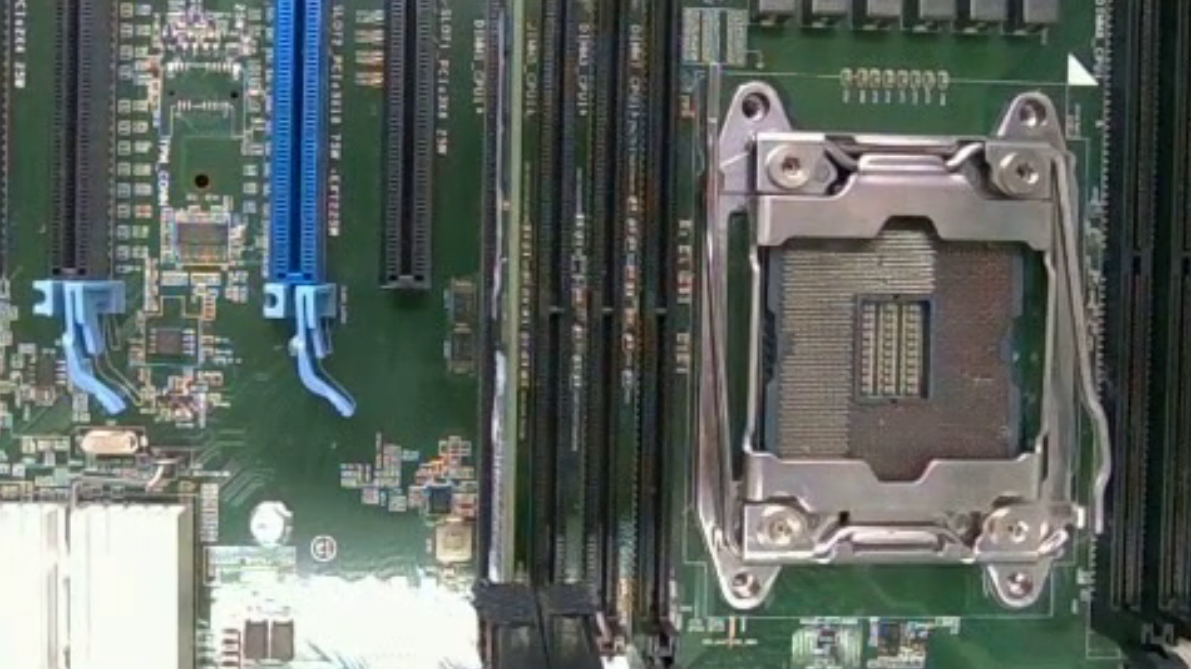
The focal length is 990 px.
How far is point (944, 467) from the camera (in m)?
0.191
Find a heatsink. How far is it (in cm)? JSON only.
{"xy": [63, 615], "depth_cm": 18.0}
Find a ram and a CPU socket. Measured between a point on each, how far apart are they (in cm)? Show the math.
Ram: at (502, 246), depth ≈ 18.8 cm
CPU socket: at (893, 349), depth ≈ 19.3 cm
Offset in the image plane ≈ 7.9 cm
Depth offset = 19.3 - 18.8 = 0.5 cm
Total distance = √(offset in the image plane² + depth offset²) = √(7.9² + 0.5²) = 7.9 cm
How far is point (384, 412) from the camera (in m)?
0.192
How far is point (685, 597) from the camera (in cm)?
19.5
